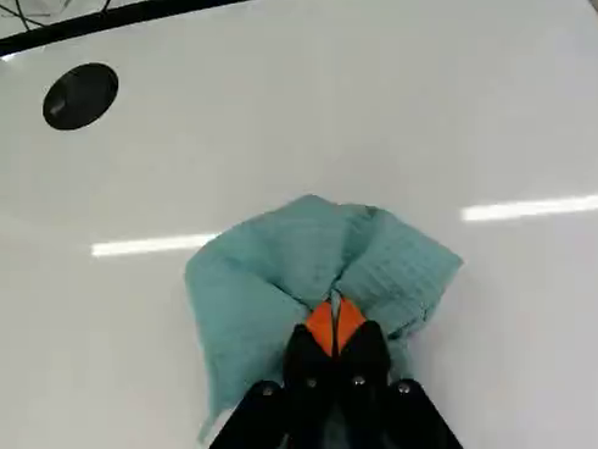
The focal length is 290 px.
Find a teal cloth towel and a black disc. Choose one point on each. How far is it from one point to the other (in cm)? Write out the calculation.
Teal cloth towel: pixel (255, 283), depth ≈ 18.2 cm
Black disc: pixel (82, 95), depth ≈ 29.6 cm
Difference across the image ≈ 28.2 cm
Depth difference = 29.6 − 18.2 = 11.4 cm
Straight-line distance = √(difference across the image² + depth difference²) = √(28.2² + 11.4²) = 30.4 cm
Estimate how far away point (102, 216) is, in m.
0.25
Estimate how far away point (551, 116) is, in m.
0.24
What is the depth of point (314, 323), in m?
0.15
